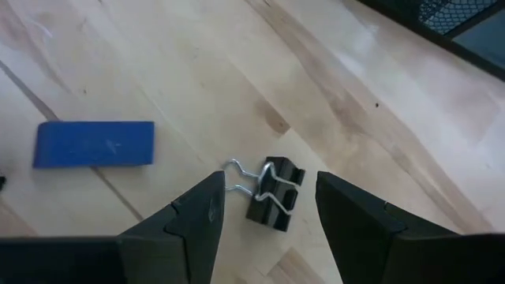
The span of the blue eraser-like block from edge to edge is 2.0 centimeters.
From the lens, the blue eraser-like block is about 11.3 centimeters away.
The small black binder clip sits 12.3 centimeters from the camera.
